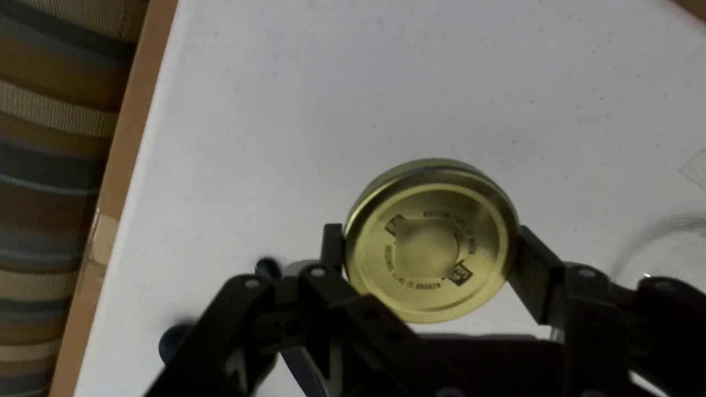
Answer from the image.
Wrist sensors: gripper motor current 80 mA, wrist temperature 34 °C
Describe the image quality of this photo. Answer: Slightly soft and grainy
Need to know the nearer one: point (99, 250) or the lid at (432, 242). Answer: The lid at (432, 242)
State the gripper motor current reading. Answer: 80 mA
depth from camera for point (80, 317) Answer: Approx. 252 mm
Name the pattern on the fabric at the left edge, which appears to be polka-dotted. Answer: Striped
how far away is point (642, 52) from the camera in this shot Answer: Approx. 197 mm
What's the distance to point (545, 141) from the camera position? Answer: Approx. 212 mm
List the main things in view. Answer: Gold lid, black gripper, white surface, striped fabric
